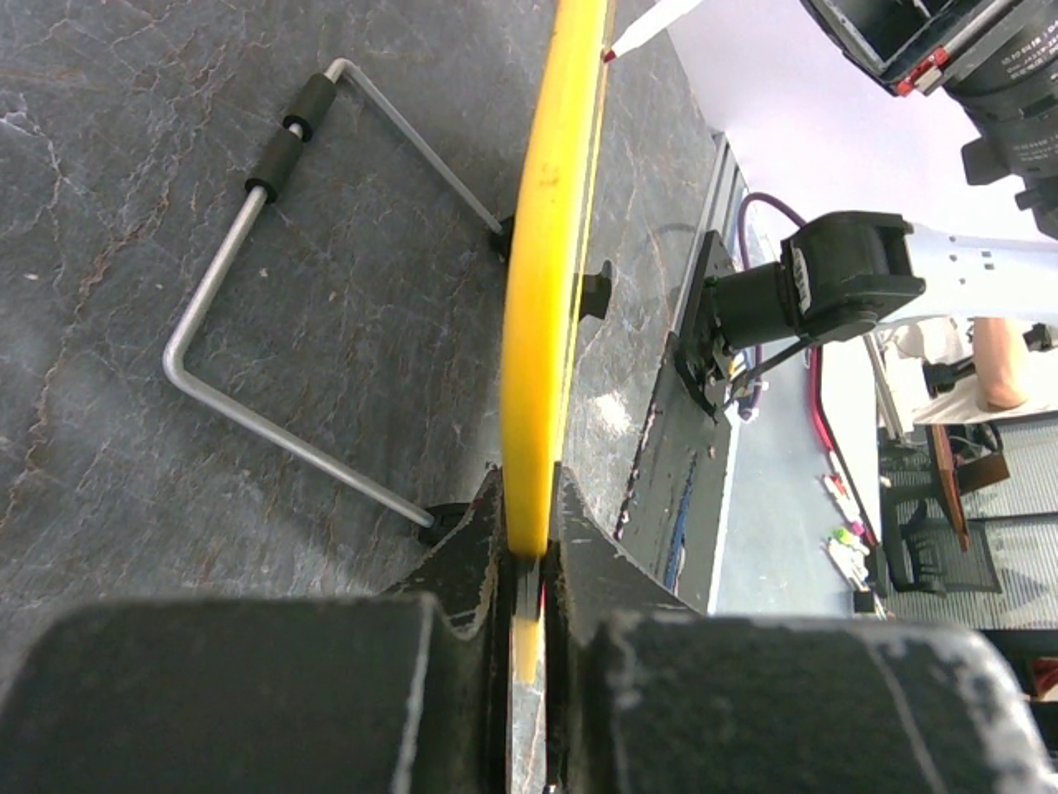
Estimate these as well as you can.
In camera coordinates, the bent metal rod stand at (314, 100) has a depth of 22.9 cm.
